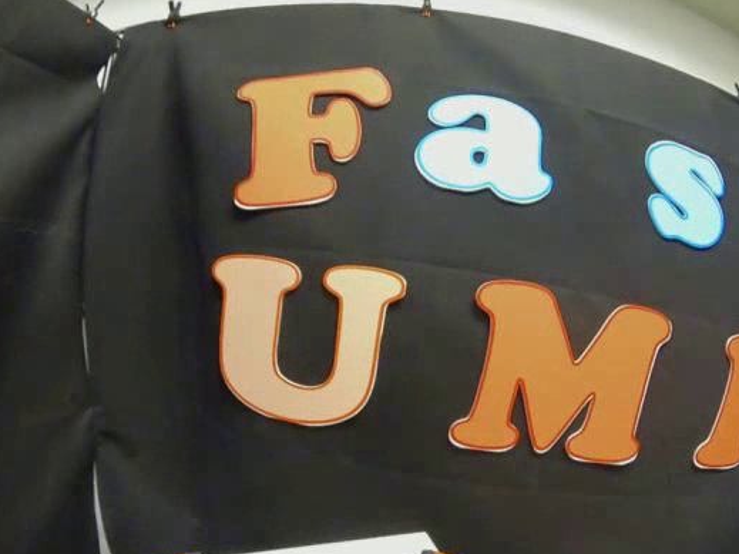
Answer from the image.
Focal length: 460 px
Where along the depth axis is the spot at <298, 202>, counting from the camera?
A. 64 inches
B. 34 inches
B.
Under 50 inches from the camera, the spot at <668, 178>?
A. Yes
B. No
A.
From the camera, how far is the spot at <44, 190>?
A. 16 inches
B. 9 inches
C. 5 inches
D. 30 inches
D.
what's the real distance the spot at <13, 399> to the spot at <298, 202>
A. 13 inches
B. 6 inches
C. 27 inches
C.
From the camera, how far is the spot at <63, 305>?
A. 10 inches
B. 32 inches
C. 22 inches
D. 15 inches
B.
